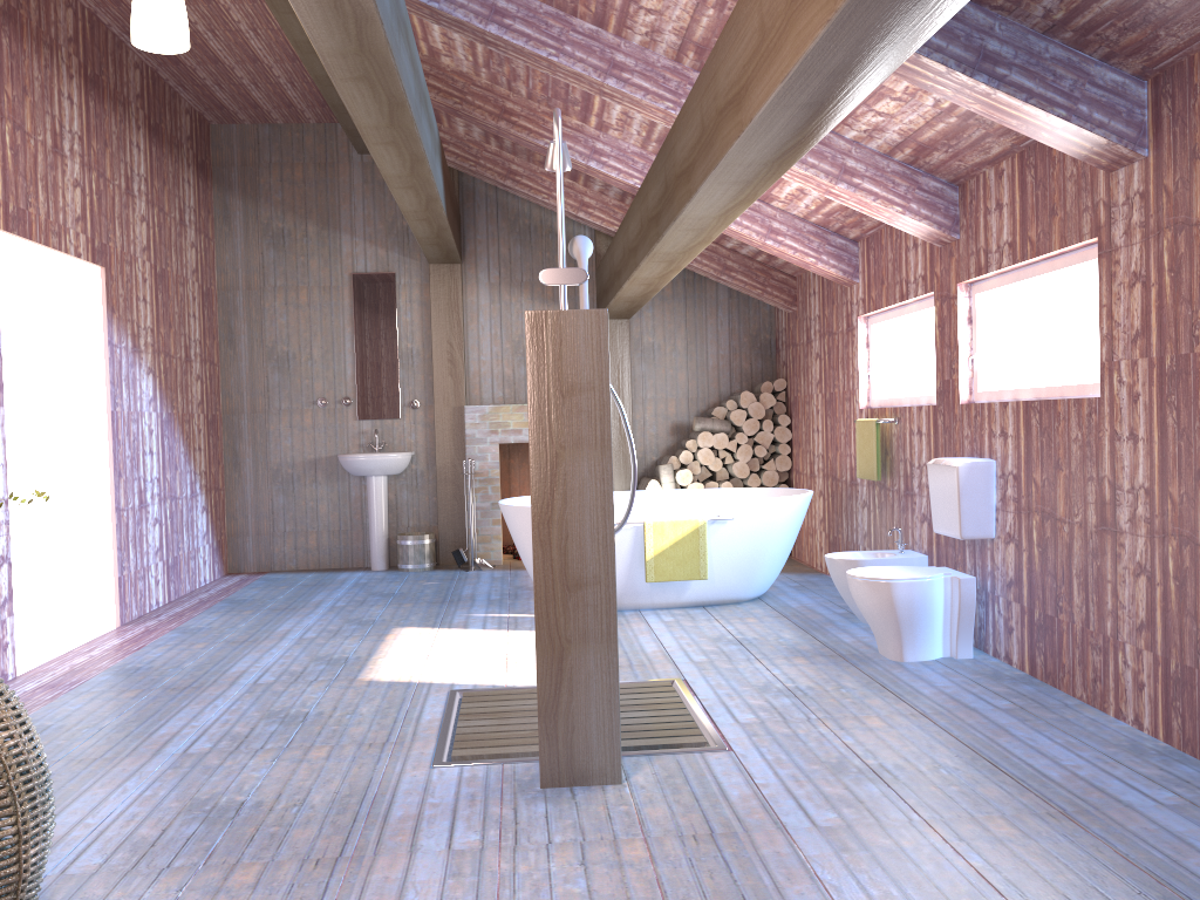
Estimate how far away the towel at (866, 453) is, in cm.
618.9
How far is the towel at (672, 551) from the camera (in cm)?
599.2
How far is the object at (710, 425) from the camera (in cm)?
838.2
